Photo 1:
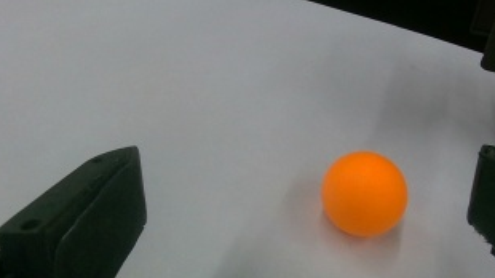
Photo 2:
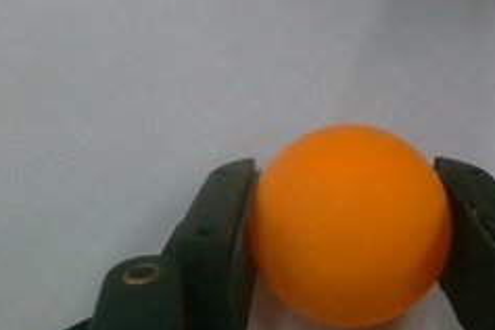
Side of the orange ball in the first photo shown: right.
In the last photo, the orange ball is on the right.
